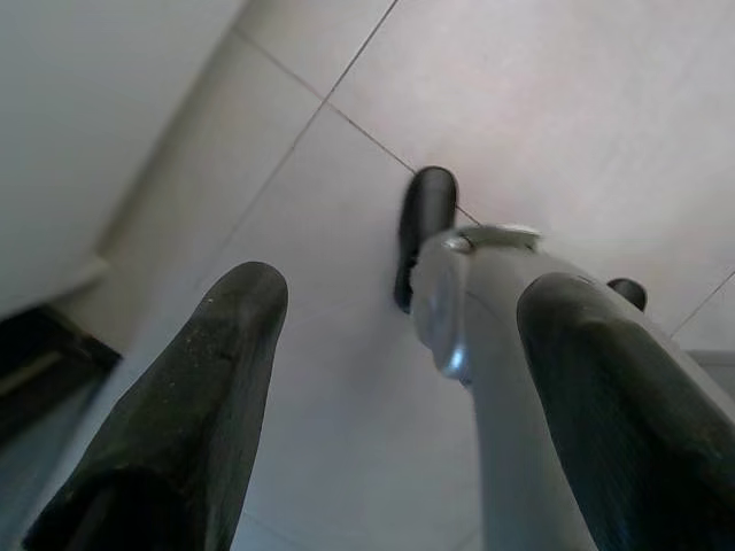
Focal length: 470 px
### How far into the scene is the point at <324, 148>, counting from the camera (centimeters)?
59.5 cm

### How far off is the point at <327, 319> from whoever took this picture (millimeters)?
650 mm

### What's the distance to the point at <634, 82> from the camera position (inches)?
22.4 in

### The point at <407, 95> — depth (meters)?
0.578 m

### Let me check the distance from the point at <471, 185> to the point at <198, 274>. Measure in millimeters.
387 mm

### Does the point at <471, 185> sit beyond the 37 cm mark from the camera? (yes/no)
yes

